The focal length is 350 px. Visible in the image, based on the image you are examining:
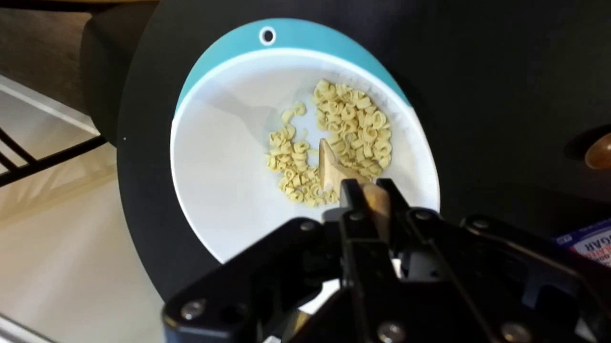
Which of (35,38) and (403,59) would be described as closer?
(403,59)

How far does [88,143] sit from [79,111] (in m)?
0.725

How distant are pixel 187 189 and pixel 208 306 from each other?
0.335 meters

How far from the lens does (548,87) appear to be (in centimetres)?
39.6

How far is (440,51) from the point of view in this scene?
0.411 metres

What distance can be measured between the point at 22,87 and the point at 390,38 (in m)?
1.905

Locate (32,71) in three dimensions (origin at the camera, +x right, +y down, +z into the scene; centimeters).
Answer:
(-126.2, -46.2, 160.5)

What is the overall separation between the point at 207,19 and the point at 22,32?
1.582m

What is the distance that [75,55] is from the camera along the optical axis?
150.6 centimetres

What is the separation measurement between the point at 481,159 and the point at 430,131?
0.244 feet

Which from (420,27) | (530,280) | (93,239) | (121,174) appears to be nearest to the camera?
(530,280)

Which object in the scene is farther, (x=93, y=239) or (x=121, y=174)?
(x=93, y=239)

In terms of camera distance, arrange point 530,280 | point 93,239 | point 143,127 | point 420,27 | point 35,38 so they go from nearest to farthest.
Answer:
point 530,280, point 420,27, point 143,127, point 93,239, point 35,38

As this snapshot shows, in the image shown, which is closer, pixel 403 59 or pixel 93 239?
pixel 403 59

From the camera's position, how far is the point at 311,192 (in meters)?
0.498

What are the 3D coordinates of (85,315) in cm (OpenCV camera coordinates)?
(-55.9, 36.1, 88.0)

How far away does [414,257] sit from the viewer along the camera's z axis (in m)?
0.119

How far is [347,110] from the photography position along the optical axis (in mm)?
431

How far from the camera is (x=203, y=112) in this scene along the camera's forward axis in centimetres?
37.1

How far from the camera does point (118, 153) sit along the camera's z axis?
62.0 cm

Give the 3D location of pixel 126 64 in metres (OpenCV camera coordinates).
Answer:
(-0.442, -0.264, 0.853)

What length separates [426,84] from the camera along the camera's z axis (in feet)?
1.412

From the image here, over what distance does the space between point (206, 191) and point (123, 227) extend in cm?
86.8
